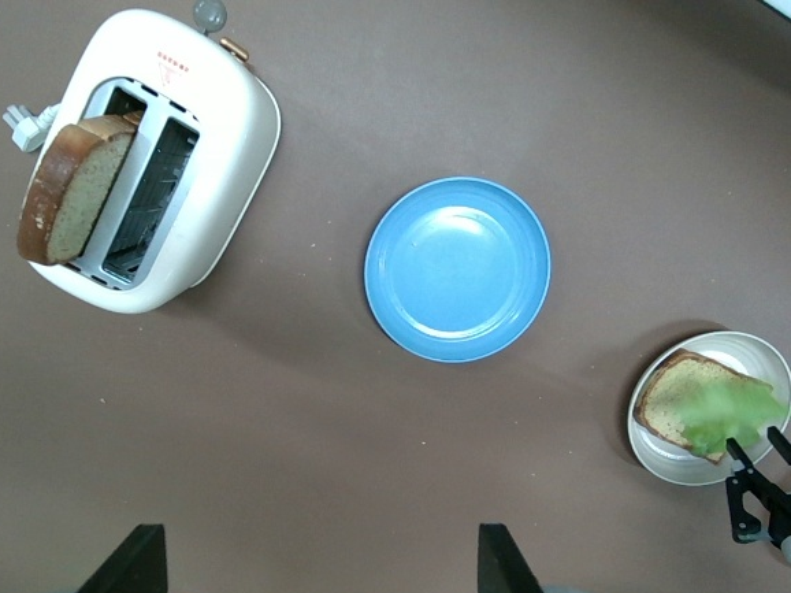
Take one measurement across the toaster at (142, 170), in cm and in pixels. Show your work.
True size ≈ 21.7 cm
Endpoints: (78, 296), (211, 39)
Size in pixels = √((211 − 78)² + (296 − 39)²) = 289 px
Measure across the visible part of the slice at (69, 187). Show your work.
True size ≈ 10.6 cm
Endpoints: (36, 262), (102, 117)
Size in pixels = √((102 − 36)² + (262 − 117)²) = 159 px
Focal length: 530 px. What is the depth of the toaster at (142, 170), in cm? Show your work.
Distance = focal length × true size / size in pixels = 530 × 21.7 / 289 = 39.8 cm
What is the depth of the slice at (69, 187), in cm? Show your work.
Distance = focal length × true size / size in pixels = 530 × 10.6 / 159 = 35.3 cm
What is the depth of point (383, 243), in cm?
56.2
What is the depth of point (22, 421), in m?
0.62
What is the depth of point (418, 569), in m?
0.70
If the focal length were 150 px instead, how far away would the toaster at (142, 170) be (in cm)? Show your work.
Distance = focal length × true size / size in pixels = 150 × 21.7 / 289 = 11.3 cm
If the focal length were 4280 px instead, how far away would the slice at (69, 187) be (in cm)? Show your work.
Distance = focal length × true size / size in pixels = 4280 × 10.6 / 159 = 285.3 cm
